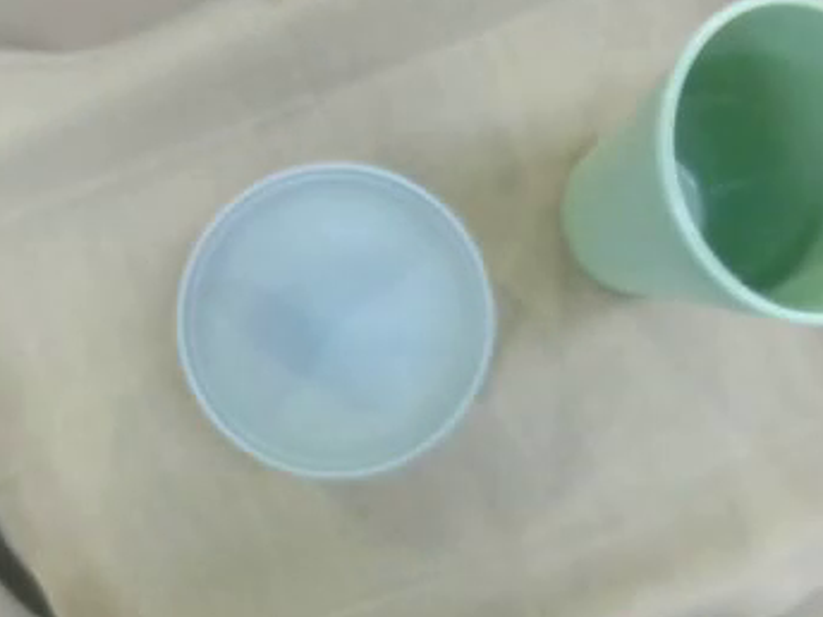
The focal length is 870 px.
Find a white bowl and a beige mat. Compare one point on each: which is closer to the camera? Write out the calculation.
White bowl: at (336, 319), depth ~ 33.7 cm
Beige mat: at (513, 501), depth ~ 37.6 cm
Compare the depths: 33.7 < 37.6
Closer: white bowl
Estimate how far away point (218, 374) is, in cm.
33.8
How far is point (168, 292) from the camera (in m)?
0.351
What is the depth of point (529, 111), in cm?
35.3
